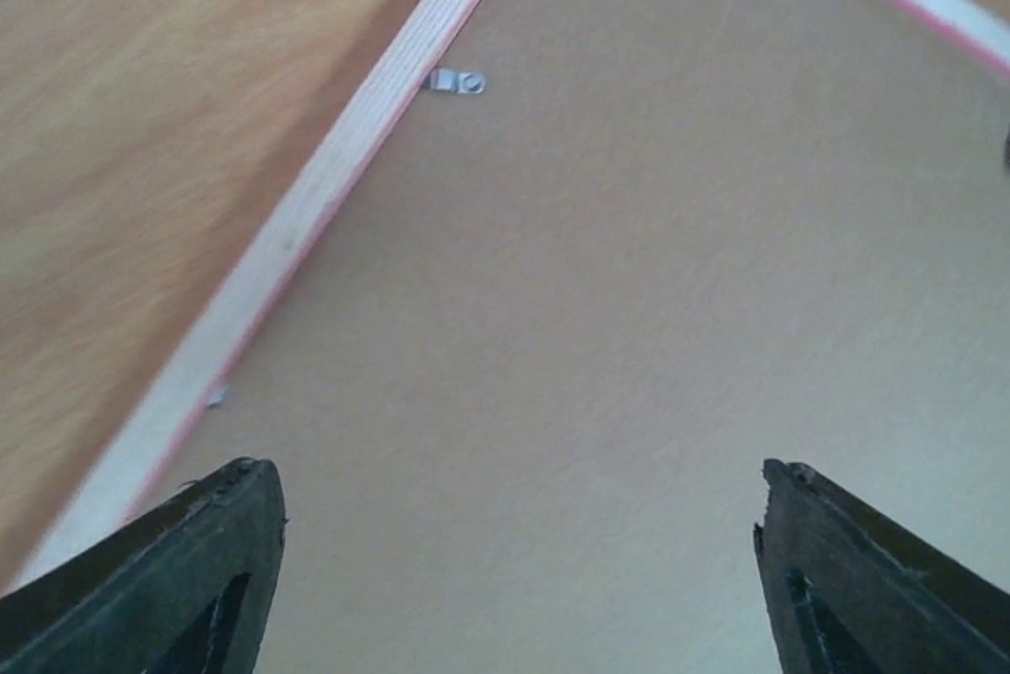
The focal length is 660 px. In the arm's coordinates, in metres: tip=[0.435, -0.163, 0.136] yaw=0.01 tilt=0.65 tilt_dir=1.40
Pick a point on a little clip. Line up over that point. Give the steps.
Little clip: at (458, 80)
Spot straight below the gripper: (467, 434)
Error right in the image ≈ -0.007 m
Error up in the image ≈ 0.122 m
Image right, in the arm's axes = (cos(yaw), sin(yaw)) = (cos(0.01), sin(0.01)) = (1.000, 0.010)
Image up, in the arm's axes = (-sin(yaw), cos(yaw)) = (-0.010, 1.000)
Move = error right × image right + error up × image up = -0.007 × (1.000, 0.010) + 0.122 × (-0.010, 1.000) = (-0.008, 0.122) m
New position = tip + move = (0.435, -0.163) + (-0.008, 0.122) = (0.427, -0.041) m
Length of the move = √((-0.008)² + 0.122²) = 0.122 m
Lined up to begin with (within 0.02 m)? 0.122 ≥ 0.02, so no
